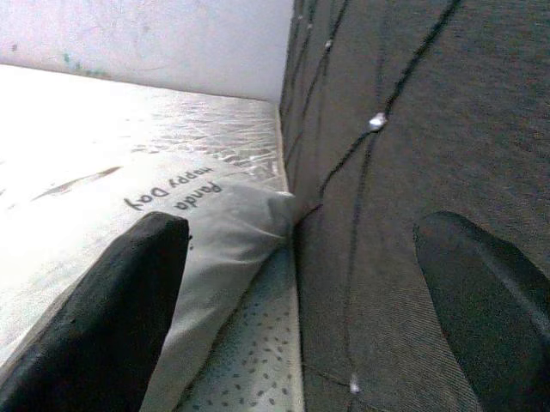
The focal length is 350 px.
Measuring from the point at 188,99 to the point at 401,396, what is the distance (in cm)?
120.3

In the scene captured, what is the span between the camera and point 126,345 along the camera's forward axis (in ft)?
0.22

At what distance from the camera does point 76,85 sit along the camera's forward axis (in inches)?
47.59

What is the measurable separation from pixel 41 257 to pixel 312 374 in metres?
0.32

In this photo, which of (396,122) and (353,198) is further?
(353,198)

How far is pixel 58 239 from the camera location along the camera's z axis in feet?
1.21

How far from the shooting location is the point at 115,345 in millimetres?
63

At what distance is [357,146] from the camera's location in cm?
34.4

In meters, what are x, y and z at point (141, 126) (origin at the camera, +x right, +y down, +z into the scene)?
(-0.382, -0.217, 1.003)

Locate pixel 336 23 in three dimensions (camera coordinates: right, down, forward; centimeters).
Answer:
(9.0, -25.9, 50.6)

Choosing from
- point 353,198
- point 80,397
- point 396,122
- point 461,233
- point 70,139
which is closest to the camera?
point 80,397

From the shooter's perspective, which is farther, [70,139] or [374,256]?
[70,139]

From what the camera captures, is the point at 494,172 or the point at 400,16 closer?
the point at 494,172

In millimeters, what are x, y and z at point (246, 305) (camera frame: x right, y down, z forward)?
(-43, 155, 526)

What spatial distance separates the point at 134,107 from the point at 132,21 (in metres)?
0.35

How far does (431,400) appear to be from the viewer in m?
0.18

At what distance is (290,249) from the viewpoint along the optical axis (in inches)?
24.43

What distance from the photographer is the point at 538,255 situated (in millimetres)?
129

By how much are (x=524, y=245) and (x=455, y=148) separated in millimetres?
70

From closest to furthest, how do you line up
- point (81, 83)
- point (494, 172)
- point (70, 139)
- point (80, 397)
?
1. point (80, 397)
2. point (494, 172)
3. point (70, 139)
4. point (81, 83)

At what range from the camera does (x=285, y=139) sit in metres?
0.96

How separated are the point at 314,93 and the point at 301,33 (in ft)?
1.18

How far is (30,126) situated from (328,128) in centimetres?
83.7
